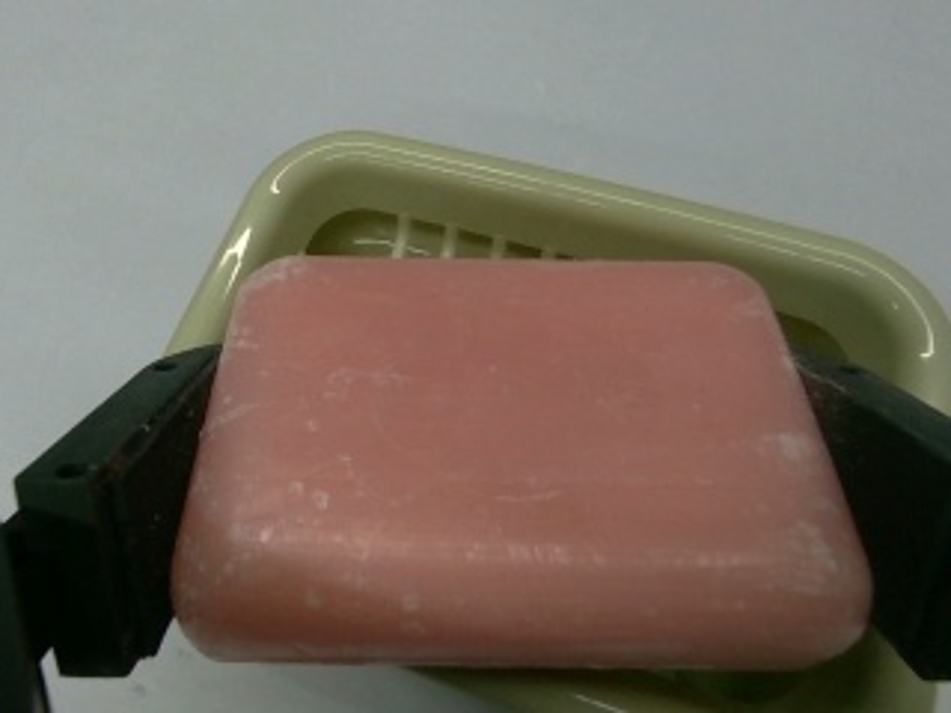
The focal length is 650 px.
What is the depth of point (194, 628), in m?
0.065
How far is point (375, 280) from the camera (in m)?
0.084
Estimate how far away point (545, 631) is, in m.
0.063
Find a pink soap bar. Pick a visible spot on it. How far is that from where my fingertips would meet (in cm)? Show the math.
Where the fingertips would meet: pixel (492, 393), depth ≈ 11.2 cm
Pink soap bar: pixel (515, 479), depth ≈ 6.8 cm
Forward = object depth - fingertip depth = 6.8 - 11.2 = -4.4 cm
Right of the fingertips ≈ -0.1 cm
Down from the fingertips ≈ 0.6 cm
Straight-line distance = √(forward² + right² + down²) = √((-4.4)² + (-0.1)² + 0.6²) = 4.4 cm
